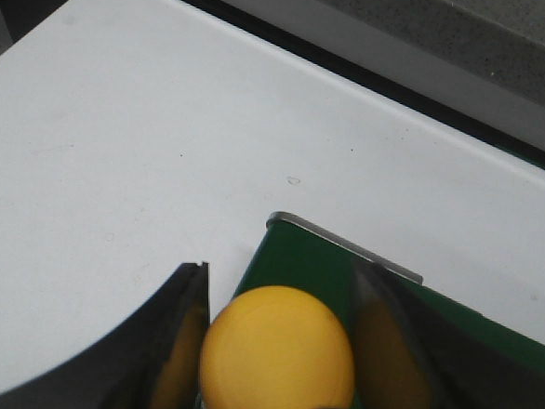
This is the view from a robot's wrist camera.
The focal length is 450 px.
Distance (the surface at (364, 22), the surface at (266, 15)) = 8.7 cm
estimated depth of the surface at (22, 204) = 27.9 cm
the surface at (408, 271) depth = 22.4 cm
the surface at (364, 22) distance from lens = 33.5 cm
